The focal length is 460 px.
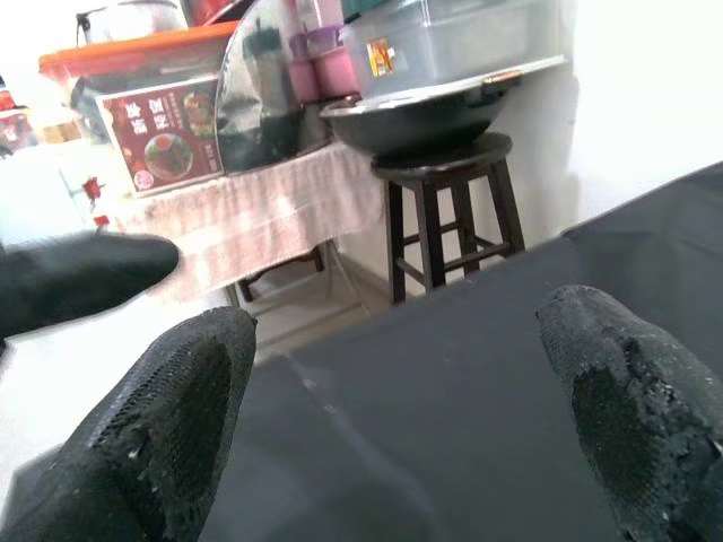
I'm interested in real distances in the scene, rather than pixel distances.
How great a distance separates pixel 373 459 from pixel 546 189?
93.2 cm

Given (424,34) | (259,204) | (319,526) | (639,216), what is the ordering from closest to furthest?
1. (319,526)
2. (639,216)
3. (424,34)
4. (259,204)

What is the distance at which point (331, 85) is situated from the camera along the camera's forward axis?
1.053 m

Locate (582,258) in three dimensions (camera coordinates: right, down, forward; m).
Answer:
(0.137, -0.005, 0.285)

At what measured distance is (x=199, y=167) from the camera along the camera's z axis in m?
0.938

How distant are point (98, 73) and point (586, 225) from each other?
884mm

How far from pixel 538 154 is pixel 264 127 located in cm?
58.7

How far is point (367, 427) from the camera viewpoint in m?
0.219

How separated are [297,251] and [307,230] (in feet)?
0.174

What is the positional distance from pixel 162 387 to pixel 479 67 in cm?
79.3

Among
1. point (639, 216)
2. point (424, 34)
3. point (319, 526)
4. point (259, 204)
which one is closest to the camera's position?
point (319, 526)

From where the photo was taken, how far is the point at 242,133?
0.955 meters

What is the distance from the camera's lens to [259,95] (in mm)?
969

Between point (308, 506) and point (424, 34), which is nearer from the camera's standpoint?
point (308, 506)

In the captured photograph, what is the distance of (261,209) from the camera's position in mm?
1011

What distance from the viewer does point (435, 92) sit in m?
0.727

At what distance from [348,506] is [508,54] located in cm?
77.3

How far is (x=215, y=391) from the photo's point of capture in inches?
3.04

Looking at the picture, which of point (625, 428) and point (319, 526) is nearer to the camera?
point (625, 428)

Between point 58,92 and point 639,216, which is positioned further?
point 58,92

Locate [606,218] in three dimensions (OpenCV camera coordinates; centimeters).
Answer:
(19.3, -3.7, 36.2)

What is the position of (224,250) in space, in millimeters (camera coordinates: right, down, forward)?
(-297, -34, 1004)

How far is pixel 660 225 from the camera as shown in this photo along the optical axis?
0.337m
